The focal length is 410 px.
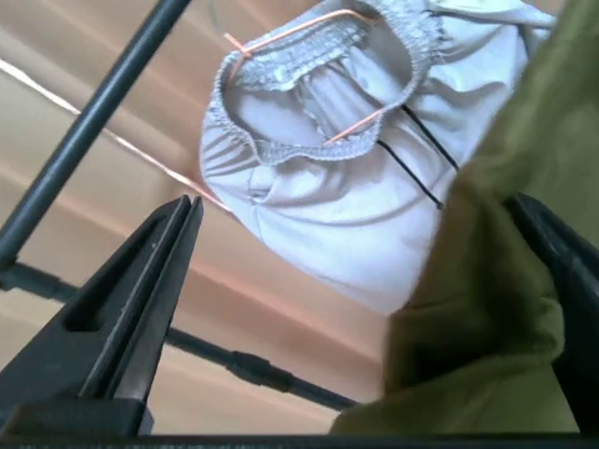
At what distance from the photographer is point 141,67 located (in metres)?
0.367

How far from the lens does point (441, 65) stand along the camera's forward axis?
0.359 metres

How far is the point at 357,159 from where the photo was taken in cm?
47.7

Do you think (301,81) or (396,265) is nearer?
(301,81)

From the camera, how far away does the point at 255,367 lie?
1.648ft

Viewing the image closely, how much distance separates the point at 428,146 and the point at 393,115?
0.055m

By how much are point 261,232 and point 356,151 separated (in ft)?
0.825

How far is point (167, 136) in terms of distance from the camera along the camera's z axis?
55.0 centimetres

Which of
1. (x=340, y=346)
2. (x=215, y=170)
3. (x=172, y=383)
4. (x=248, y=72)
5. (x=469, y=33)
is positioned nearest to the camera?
(x=469, y=33)

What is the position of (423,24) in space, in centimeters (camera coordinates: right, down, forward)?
(10.0, -16.2, 32.8)

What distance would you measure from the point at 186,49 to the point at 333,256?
35.7 cm

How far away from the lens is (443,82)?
14.46 inches

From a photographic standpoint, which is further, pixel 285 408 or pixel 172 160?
pixel 285 408

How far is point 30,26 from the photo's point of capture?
1.575 ft

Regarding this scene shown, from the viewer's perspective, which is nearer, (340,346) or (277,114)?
(277,114)

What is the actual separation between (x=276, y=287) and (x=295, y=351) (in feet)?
0.463

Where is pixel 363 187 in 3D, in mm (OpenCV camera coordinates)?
(84, -48, 539)

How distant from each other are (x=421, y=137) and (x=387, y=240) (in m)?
0.215

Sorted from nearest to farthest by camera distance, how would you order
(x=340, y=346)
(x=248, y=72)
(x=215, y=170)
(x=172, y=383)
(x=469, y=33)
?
(x=469, y=33), (x=248, y=72), (x=215, y=170), (x=172, y=383), (x=340, y=346)

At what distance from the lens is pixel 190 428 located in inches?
27.87

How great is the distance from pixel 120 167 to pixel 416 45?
40.4cm

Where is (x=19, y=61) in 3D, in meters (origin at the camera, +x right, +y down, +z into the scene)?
(-0.312, -0.182, 0.468)

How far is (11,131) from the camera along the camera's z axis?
0.509 metres
